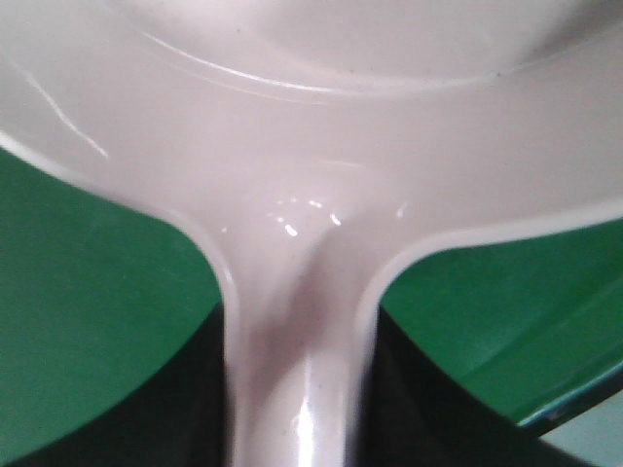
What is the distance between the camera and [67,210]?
0.211m

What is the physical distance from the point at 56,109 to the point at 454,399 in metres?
0.104

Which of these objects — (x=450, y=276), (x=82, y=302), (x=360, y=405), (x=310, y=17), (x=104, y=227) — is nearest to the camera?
(x=360, y=405)

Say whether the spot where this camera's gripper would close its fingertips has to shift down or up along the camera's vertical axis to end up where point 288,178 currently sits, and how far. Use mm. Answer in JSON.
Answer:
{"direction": "up", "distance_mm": 39}

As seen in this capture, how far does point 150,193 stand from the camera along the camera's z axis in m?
0.125

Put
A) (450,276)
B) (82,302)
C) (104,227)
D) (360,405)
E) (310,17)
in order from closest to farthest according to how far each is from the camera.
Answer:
(360,405) < (310,17) < (450,276) < (104,227) < (82,302)

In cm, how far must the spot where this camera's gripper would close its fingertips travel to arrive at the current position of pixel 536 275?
8.9

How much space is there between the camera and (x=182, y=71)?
4.78 inches

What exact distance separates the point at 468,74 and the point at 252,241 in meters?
0.065

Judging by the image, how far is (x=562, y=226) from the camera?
0.449 feet

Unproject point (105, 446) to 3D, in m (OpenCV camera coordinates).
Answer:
(-0.024, 0.030, 0.062)

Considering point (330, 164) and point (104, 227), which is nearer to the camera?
point (330, 164)

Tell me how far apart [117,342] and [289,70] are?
0.192m

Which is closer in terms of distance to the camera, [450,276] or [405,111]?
[405,111]

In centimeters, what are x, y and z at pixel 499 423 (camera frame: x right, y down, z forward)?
(2.8, 2.9, 6.7)

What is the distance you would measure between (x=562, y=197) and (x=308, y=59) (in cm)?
7.2

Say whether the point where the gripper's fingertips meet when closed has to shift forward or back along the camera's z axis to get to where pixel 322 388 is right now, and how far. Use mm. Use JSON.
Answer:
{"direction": "back", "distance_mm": 36}

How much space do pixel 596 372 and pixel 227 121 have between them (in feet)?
0.541

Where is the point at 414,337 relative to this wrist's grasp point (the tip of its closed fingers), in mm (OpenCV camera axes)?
(50, 23, 87)

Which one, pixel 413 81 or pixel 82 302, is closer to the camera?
pixel 413 81

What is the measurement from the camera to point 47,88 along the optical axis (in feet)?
0.369

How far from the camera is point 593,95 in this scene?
0.346 feet

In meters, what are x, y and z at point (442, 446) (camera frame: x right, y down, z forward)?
(0.019, 0.031, 0.064)

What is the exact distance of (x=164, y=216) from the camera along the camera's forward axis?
0.137 metres

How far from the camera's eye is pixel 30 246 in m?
0.227

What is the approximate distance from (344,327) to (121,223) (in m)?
0.138

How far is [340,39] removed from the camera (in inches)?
4.46
